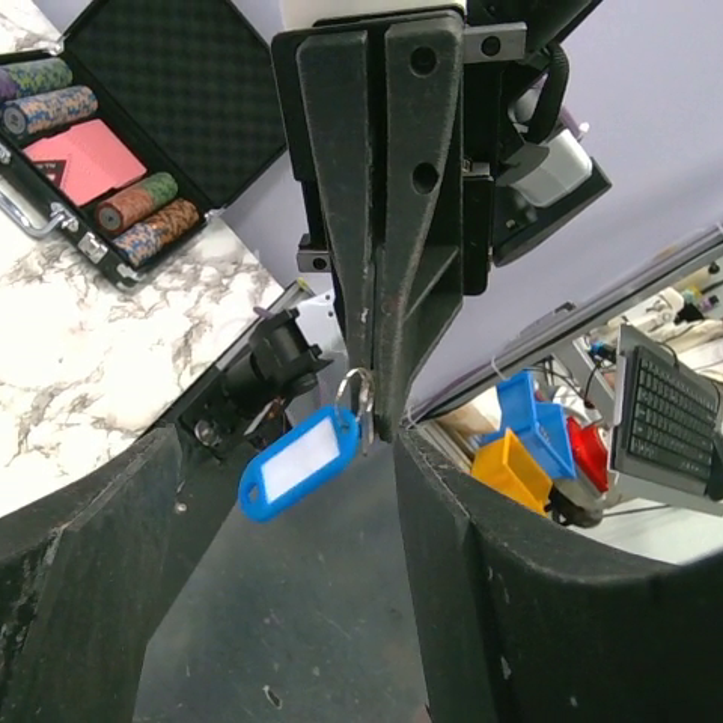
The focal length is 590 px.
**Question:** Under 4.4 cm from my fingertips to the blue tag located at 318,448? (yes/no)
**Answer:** yes

